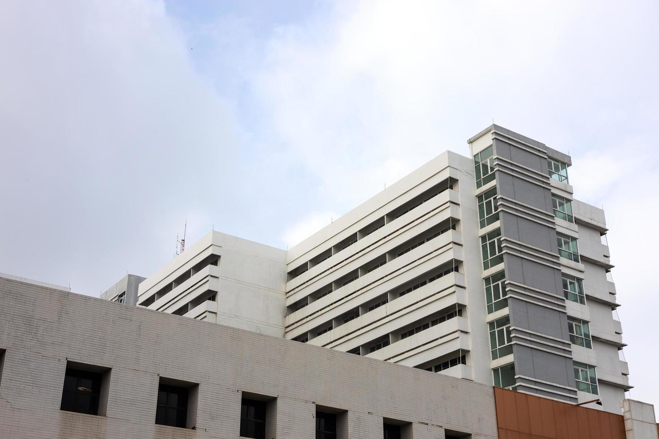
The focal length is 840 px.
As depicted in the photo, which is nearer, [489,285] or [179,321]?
[179,321]

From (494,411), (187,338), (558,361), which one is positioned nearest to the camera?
(187,338)

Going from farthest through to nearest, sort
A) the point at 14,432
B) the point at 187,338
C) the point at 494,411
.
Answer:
the point at 494,411 > the point at 187,338 > the point at 14,432

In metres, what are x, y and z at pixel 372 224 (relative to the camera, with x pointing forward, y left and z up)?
(79.75, -4.13, -0.49)

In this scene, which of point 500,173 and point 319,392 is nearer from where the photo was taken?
point 319,392

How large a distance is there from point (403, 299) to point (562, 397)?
601 inches

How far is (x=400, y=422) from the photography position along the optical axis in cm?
3650

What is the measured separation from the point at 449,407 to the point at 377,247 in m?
39.8

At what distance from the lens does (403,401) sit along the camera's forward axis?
3662cm

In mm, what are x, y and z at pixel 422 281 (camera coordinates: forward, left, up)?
(72312, -8091, -5336)

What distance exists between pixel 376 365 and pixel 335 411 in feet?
9.42

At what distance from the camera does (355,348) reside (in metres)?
76.8

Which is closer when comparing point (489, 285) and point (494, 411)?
point (494, 411)

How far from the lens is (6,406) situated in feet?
88.3

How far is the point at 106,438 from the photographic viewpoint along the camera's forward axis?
93.7ft

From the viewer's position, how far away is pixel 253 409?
109 feet

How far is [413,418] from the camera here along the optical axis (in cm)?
3656

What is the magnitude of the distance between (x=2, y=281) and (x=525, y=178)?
53003 millimetres

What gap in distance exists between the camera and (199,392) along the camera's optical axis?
31.2 m

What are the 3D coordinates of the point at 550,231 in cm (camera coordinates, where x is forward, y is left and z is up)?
(7250, -1916, -107)

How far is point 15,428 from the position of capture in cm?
2688

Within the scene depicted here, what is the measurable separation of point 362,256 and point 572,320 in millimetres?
19987

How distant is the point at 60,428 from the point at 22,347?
2.99 meters
